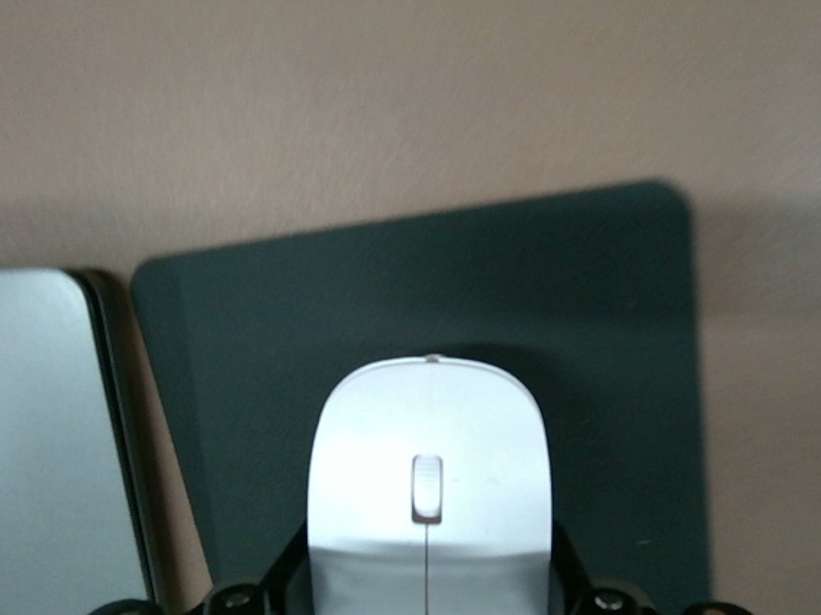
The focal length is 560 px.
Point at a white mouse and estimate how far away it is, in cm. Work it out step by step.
Location: (430, 504)
Opposite edges: (308, 525), (550, 525)
Span in pixels = 550 - 308 = 242 px
True span ≈ 5.9 cm
Distance from the camera = focal length × true span / span in pixels = 560 × 5.9 / 242 = 13.7 cm
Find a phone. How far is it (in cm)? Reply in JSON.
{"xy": [76, 522], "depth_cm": 17.4}
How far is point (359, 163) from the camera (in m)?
0.154
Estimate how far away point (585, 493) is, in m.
0.171
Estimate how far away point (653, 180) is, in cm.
15.1
